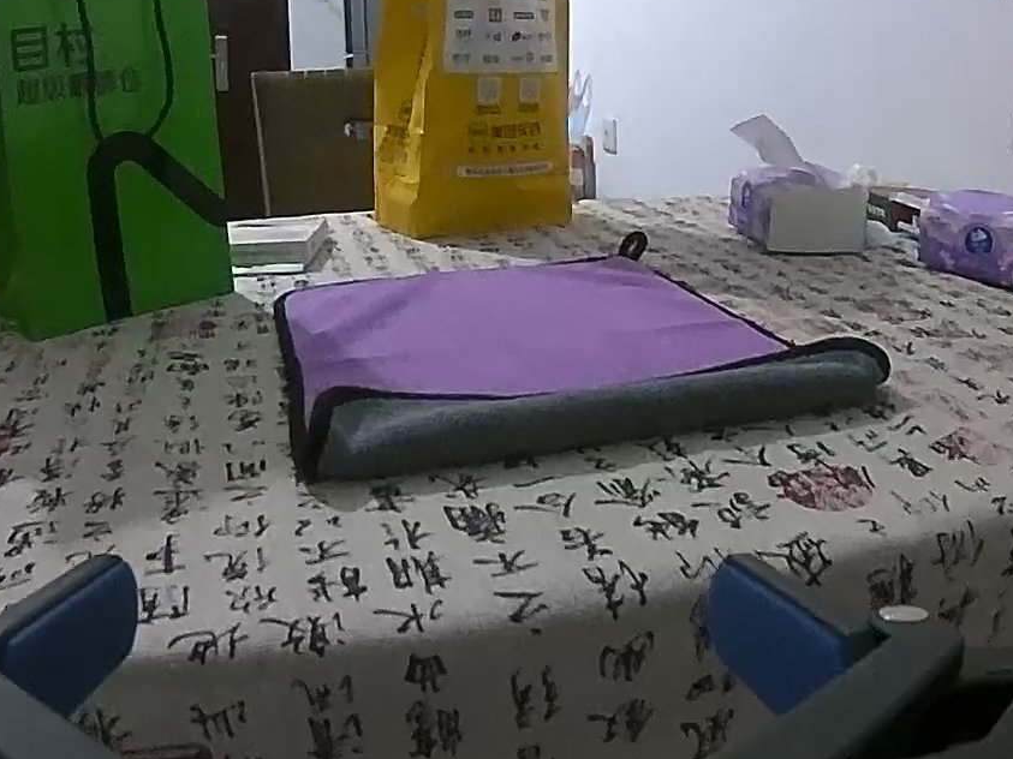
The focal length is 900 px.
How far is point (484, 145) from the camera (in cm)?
84.1
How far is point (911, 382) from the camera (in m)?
0.449
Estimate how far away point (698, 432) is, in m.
0.403
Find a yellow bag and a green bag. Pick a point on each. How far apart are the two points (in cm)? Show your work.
Yellow bag: pixel (474, 42), depth ≈ 79.8 cm
Green bag: pixel (85, 48), depth ≈ 56.6 cm
Gap across the image ≈ 28.9 cm
Depth gap = 79.8 - 56.6 = 23.2 cm
Total distance = √(gap across the image² + depth gap²) = √(28.9² + 23.2²) = 37.1 cm
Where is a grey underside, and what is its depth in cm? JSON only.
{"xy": [380, 438], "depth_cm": 37.2}
